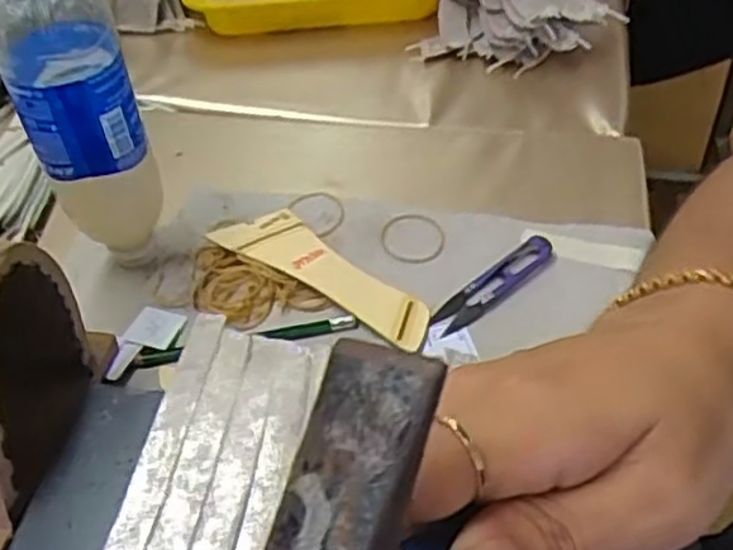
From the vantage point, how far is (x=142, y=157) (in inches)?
18.73

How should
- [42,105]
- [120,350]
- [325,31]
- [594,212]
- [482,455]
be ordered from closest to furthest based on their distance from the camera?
[482,455] < [42,105] < [120,350] < [594,212] < [325,31]

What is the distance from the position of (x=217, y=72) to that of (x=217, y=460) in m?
0.427

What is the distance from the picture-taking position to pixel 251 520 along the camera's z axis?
1.211 ft

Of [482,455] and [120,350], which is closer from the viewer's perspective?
[482,455]

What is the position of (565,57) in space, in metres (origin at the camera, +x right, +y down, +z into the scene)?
(0.169, -0.185, 0.709)

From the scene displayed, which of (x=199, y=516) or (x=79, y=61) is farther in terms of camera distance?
(x=79, y=61)

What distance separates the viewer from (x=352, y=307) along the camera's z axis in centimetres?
51.2

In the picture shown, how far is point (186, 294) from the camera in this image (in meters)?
0.526

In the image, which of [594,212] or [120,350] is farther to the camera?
[594,212]

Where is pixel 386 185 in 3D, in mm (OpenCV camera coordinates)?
(14, -64, 592)

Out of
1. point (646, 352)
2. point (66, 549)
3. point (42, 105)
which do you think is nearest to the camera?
point (646, 352)

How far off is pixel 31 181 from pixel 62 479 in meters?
0.279

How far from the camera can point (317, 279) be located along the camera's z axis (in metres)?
0.525

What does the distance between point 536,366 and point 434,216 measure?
378mm

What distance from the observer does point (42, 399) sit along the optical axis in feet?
1.494

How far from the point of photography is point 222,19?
0.724 metres

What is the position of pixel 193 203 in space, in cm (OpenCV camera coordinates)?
(-12.5, -5.2, 58.6)

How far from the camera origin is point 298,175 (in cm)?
60.5

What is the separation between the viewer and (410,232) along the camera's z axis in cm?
56.2

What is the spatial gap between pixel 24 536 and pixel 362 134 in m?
0.395

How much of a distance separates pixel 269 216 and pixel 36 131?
17.4cm

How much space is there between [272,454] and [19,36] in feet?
0.828
